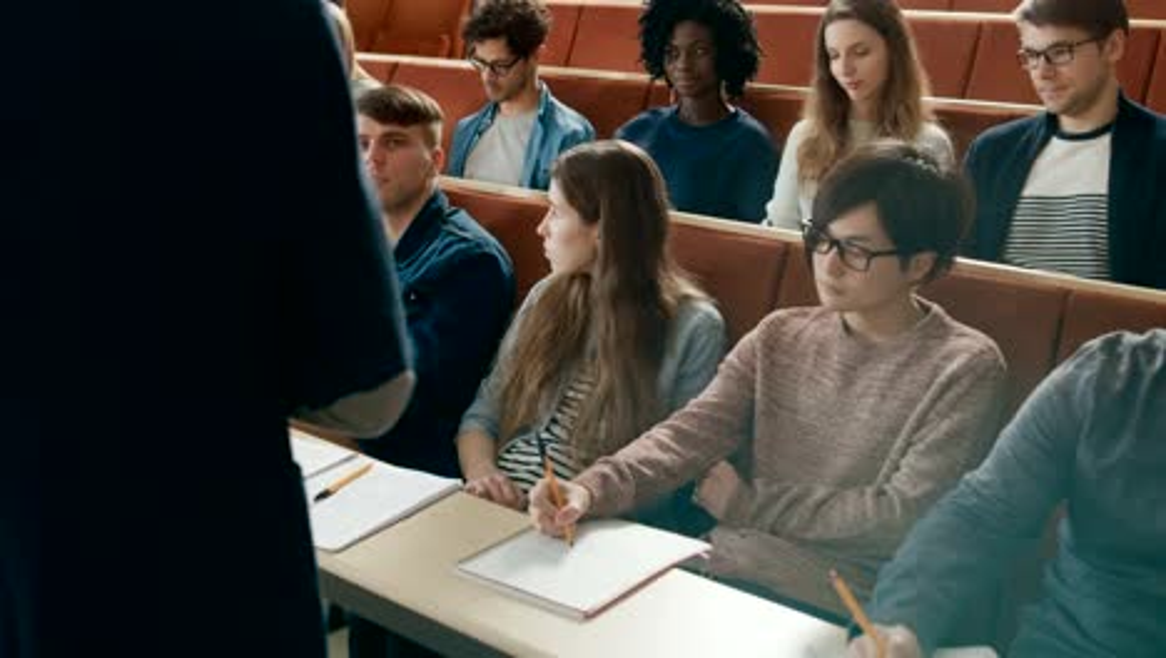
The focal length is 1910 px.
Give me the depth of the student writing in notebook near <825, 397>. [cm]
The camera is 266.0 cm from the student writing in notebook near <825, 397>.
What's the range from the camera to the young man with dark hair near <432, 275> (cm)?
I'd estimate 311.9 cm.
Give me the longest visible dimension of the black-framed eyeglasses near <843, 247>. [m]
It comes to about 0.129 m.
